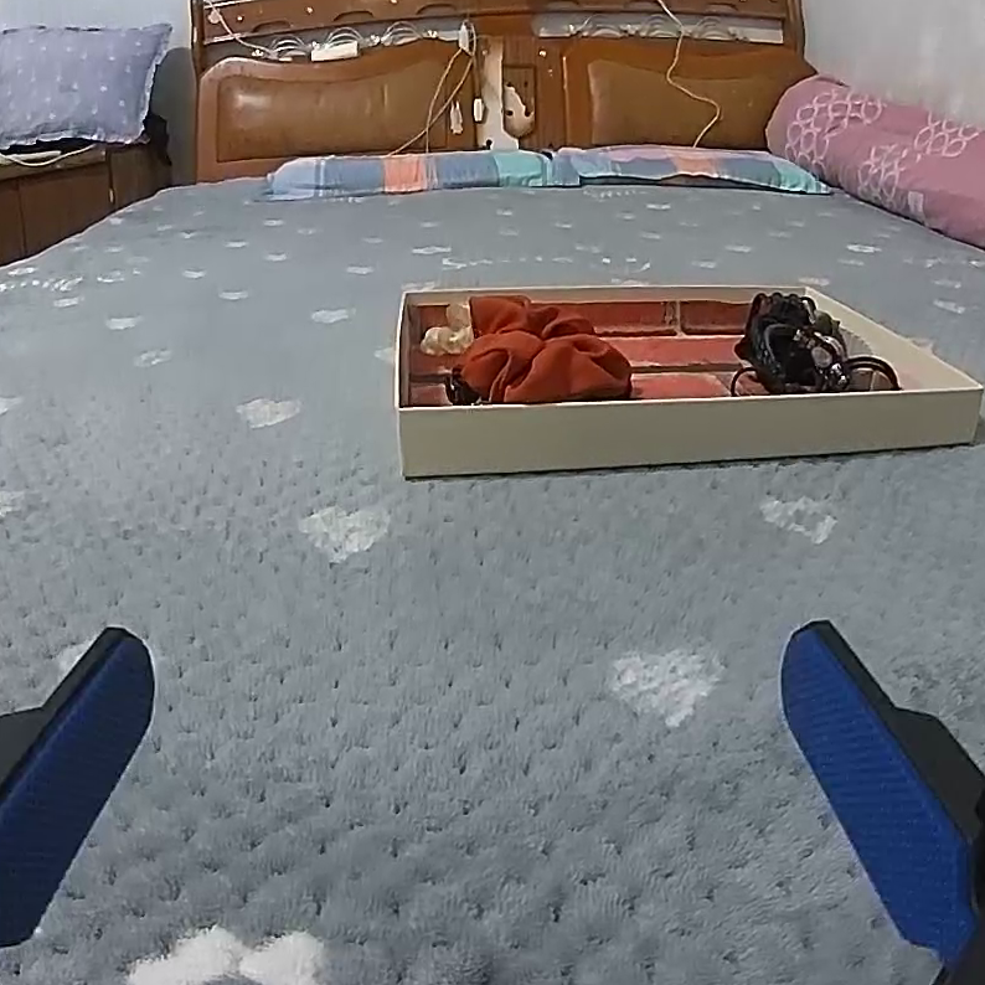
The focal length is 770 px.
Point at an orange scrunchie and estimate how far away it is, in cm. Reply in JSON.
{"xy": [535, 354], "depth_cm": 36.5}
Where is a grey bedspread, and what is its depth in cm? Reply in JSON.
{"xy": [479, 841], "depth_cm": 16.9}
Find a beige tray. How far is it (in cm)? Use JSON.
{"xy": [934, 410], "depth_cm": 36.6}
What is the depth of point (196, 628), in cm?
25.8
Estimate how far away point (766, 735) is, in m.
0.20
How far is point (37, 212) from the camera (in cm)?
176.6
